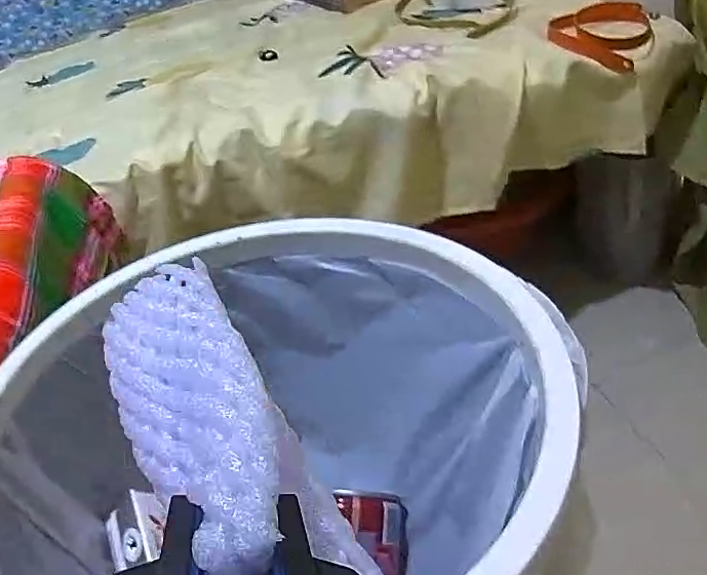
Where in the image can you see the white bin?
<538, 337>
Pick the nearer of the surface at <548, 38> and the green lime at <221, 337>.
Not visible
